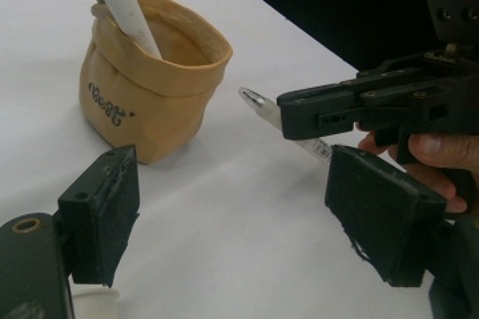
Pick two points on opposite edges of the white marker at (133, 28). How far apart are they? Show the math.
Real size ≈ 1.1 cm
Endpoints: (125, 33), (145, 22)
Apparent size = √((145 - 125)² + (33 - 22)²) = 23 px
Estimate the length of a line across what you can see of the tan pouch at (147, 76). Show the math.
Real size ≈ 7.3 cm
Endpoints: (88, 49), (205, 104)
Apparent size = √((205 - 88)² + (104 - 49)²) = 129 px
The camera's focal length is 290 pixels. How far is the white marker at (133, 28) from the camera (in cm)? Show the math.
Distance = focal length × real size / apparent size = 290 × 1.1 / 23 = 13.9 cm
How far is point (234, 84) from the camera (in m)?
0.30
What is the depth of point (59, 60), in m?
0.23
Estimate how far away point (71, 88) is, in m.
0.21
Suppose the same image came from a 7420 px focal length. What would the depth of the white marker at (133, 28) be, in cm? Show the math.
Distance = focal length × real size / apparent size = 7420 × 1.1 / 23 = 354.9 cm
